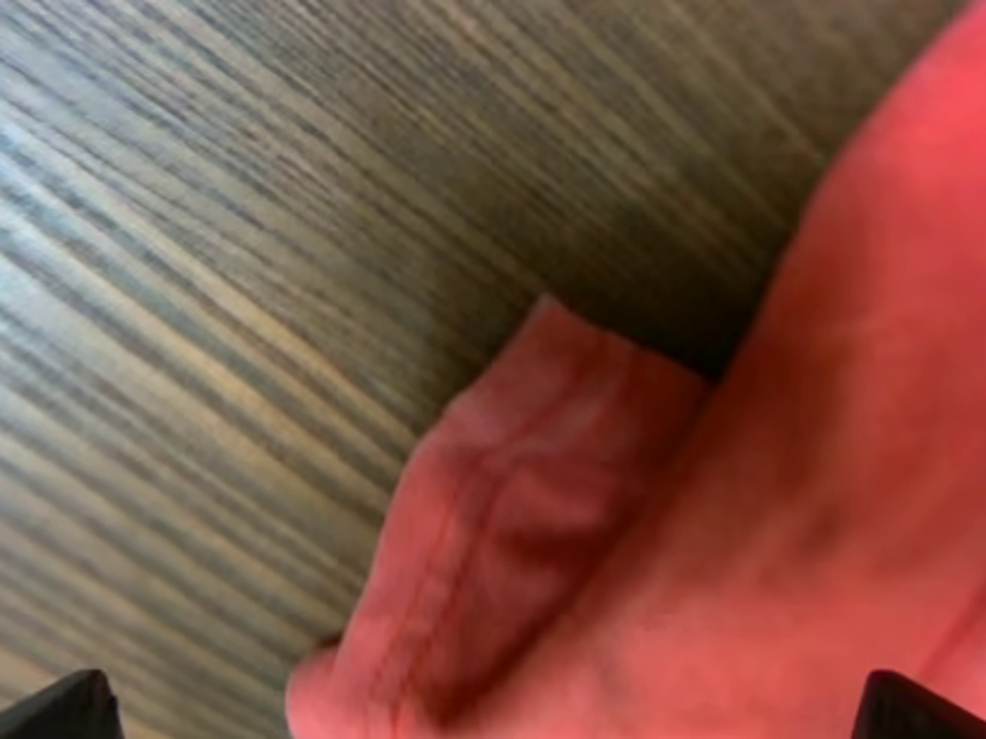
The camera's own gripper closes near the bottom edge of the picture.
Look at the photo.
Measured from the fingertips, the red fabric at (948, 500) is 8.9 cm away.
